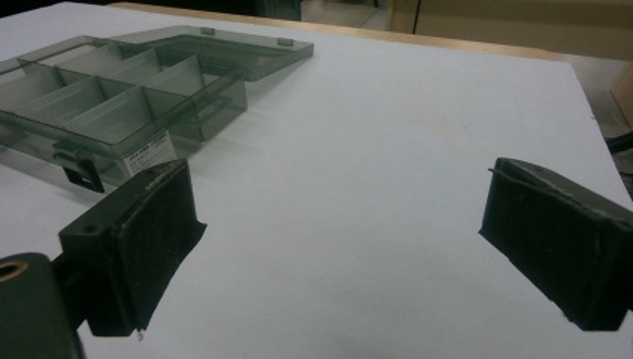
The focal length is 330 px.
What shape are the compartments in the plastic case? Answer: The compartments are rectangular.
Of the two, the point at (353,15) and the point at (70,62), which one is farther back? Answer: The point at (353,15)
Estimate depth: the point near (112,112). I need it in centimeters. Answer: Around 21.9 cm
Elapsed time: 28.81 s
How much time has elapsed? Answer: 28.81 s
Depth to the point at (257,247), please. I need it in centimeters. Answer: Around 17.8 cm
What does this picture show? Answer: Two dark gripper fingers are held open over a white tabletop, with an open, clear plastic compartment case at the left.
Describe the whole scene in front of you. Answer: A white surface with a light brown far edge fills most of the view, and your two black gripper fingers reach in from the left and right. An open, see-through greenish-grey plastic case with dividers sits at the upper left. The space between your fingers is empty.
